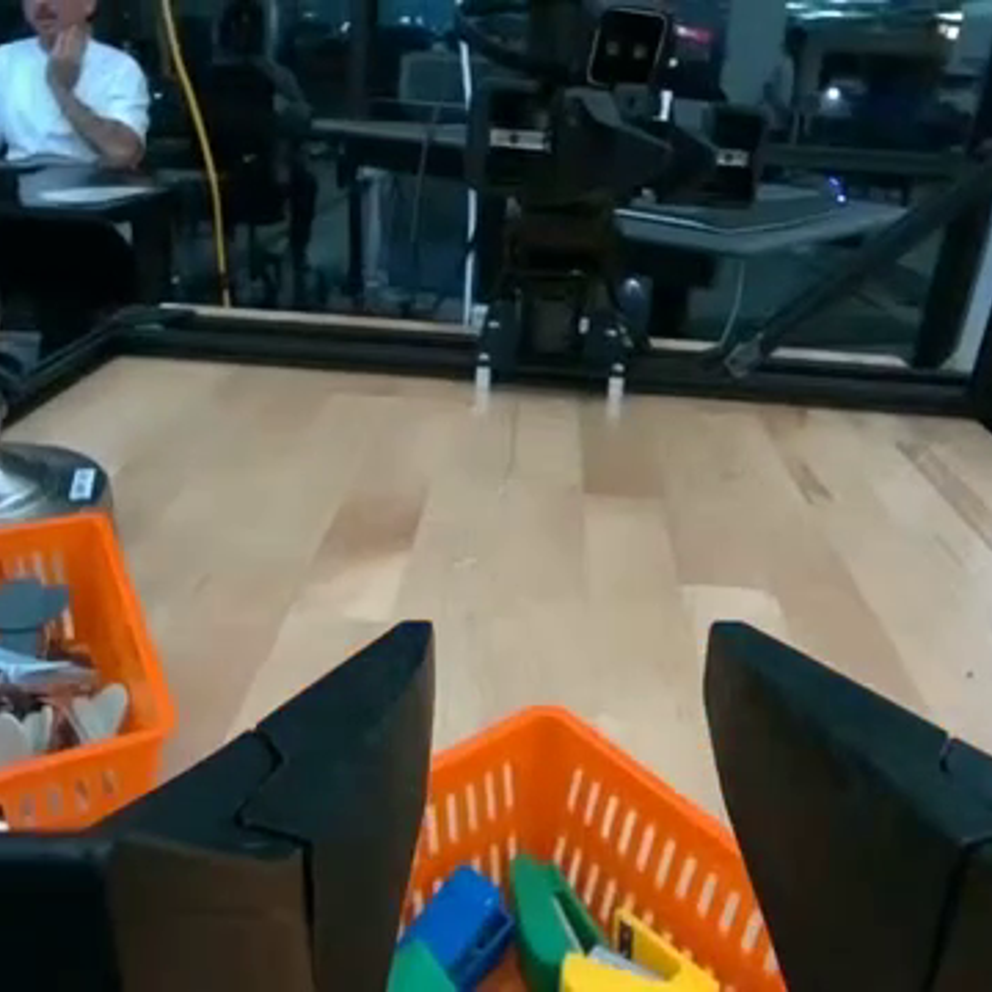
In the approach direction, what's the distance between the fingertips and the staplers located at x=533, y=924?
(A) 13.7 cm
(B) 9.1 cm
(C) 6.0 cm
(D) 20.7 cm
B
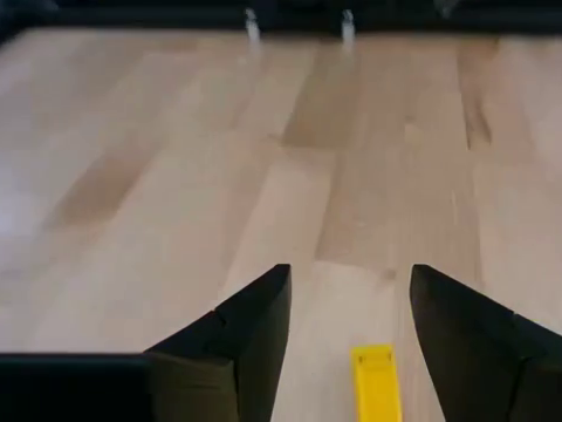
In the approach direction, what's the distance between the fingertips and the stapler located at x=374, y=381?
2.6 cm
